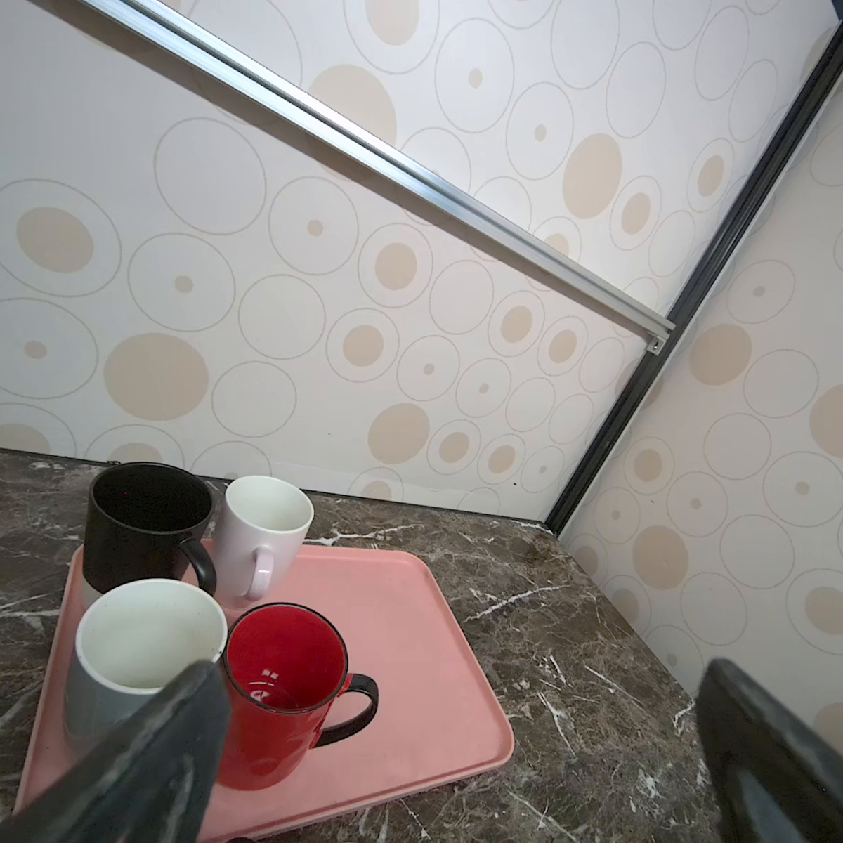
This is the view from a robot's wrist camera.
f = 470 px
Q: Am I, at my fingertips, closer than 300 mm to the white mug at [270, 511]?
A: nope
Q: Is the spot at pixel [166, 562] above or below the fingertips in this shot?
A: The spot at pixel [166, 562] appears above the fingertips in the shot.
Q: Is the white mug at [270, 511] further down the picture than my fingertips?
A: Nope.
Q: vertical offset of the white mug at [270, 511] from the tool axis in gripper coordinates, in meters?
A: For the arm to point straight at the white mug at [270, 511], its up/down shift in the gripper's own frame is 0.20 m down.
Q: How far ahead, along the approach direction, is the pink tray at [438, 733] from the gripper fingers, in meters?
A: That'd be 0.21 m.
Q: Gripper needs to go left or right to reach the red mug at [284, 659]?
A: Confirmed: left.
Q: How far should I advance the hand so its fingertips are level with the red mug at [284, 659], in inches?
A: About 8 in, forward only.
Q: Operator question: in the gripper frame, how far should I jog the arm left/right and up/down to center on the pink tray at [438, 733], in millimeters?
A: The alignment correction needed for the pink tray at [438, 733] in the gripper frame is 19 mm left and 359 mm down.
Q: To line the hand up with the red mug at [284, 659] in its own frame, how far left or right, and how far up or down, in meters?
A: The alignment correction needed for the red mug at [284, 659] in the gripper's frame is 0.14 m left and 0.25 m down.
